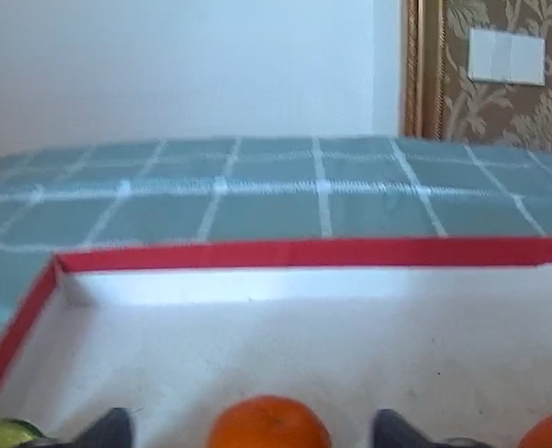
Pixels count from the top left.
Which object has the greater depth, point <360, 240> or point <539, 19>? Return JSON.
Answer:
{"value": "point <539, 19>"}
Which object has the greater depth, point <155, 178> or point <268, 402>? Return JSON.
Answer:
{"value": "point <155, 178>"}
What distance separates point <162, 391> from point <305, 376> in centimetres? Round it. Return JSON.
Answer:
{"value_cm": 7}
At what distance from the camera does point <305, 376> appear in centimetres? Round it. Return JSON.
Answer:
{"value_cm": 23}
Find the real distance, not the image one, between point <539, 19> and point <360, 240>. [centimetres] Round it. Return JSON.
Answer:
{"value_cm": 79}
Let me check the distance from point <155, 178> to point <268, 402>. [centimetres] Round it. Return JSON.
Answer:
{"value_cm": 37}
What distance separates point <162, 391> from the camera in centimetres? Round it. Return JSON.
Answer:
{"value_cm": 22}
